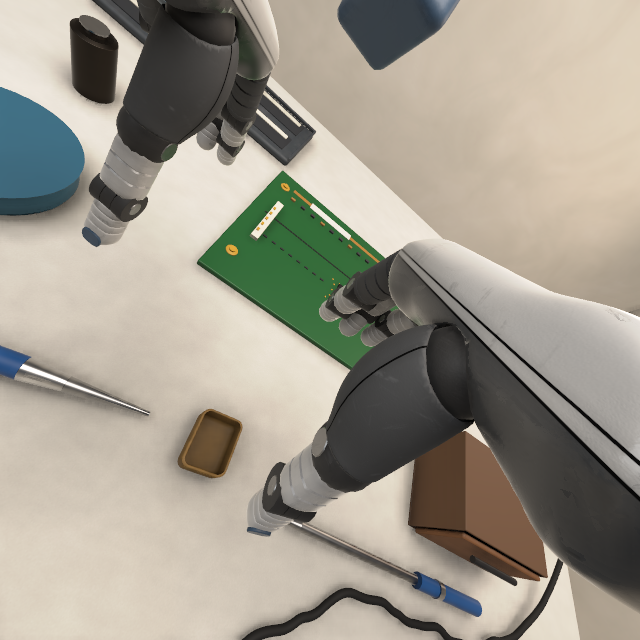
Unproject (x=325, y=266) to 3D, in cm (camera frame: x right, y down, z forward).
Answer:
(1.2, -11.4, 65.7)

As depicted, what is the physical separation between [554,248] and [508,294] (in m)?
2.255

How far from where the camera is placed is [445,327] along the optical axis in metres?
0.106

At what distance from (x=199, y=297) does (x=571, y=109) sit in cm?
185.1

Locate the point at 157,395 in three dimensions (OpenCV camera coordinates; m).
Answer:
(-0.206, 0.096, 0.389)

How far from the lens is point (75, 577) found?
0.943 ft

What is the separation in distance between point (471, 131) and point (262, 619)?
1959 mm

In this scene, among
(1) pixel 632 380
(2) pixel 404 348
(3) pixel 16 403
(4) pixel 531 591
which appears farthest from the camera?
(4) pixel 531 591

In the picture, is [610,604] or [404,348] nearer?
[404,348]

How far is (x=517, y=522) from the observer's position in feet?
1.645

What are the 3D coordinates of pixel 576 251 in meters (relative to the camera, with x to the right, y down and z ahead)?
(1.520, -0.406, 1.820)

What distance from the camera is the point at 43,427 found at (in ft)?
1.044

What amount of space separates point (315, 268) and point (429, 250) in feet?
1.662

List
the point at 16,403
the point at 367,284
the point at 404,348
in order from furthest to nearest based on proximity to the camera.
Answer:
the point at 16,403 > the point at 367,284 > the point at 404,348

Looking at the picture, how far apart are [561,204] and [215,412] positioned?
2.069 metres

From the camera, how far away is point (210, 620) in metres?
0.327

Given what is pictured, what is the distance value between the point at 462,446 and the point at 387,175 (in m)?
1.710

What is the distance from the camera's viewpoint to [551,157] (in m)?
1.535

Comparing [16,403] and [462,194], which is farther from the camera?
[462,194]

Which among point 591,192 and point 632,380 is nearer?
point 632,380

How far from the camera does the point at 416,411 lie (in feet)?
0.326

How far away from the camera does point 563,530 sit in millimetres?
66

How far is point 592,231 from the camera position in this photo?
1718mm
